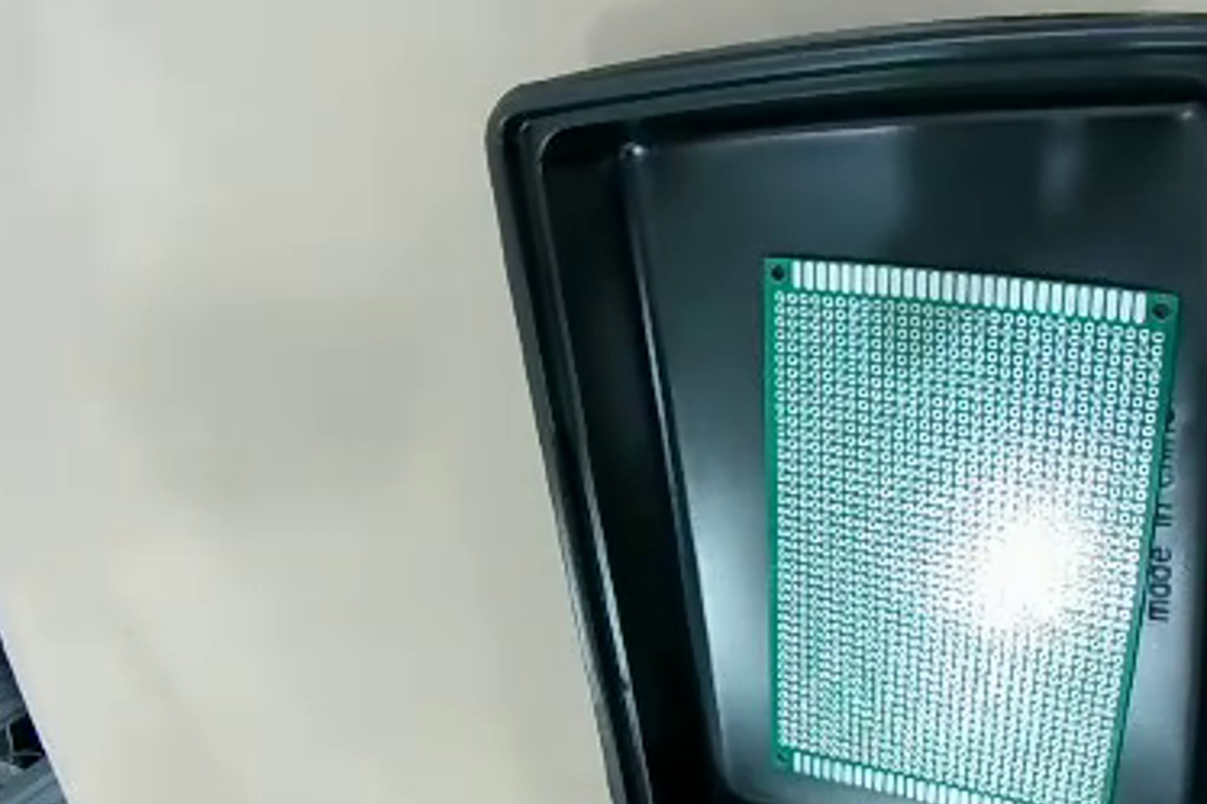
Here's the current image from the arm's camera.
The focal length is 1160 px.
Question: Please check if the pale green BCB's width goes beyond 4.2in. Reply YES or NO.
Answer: NO.

